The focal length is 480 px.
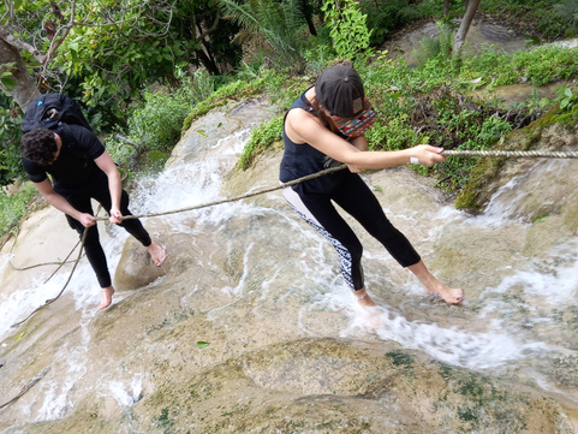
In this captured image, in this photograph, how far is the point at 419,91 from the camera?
535cm

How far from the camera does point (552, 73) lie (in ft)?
15.8

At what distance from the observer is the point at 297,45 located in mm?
8252

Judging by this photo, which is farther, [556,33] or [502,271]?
[556,33]

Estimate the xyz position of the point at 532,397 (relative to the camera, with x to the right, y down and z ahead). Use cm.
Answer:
(105, 79, 220)

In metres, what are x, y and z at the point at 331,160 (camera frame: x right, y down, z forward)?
(0.23, -0.32, 2.73)

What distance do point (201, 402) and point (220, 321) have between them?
902 millimetres

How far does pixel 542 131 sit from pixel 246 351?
10.00 feet

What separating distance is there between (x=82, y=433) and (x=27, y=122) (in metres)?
2.30

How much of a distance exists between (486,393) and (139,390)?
6.72 feet

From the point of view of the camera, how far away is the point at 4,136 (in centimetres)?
669

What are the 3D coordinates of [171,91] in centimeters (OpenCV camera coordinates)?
(-235, -247, 924)

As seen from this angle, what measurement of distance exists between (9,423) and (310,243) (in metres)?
2.71

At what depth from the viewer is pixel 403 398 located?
2.31 meters

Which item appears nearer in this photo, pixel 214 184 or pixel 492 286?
pixel 492 286

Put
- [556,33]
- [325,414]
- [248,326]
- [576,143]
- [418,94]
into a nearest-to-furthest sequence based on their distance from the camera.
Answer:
[325,414], [248,326], [576,143], [418,94], [556,33]

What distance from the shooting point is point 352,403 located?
2.27 m

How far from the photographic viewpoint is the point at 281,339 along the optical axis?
3.14 meters

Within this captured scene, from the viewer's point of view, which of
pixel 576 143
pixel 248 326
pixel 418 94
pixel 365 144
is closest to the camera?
pixel 365 144

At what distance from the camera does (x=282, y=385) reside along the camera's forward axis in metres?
2.60

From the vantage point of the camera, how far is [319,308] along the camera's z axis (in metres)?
3.42

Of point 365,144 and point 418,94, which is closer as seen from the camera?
point 365,144

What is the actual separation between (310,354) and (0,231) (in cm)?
918
